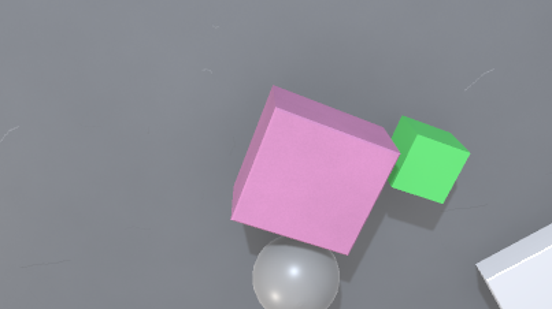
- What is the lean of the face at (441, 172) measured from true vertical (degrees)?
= 90
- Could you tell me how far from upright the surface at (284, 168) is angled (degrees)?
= 90
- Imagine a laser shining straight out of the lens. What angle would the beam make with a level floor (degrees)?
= 68
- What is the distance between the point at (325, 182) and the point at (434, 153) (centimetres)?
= 5
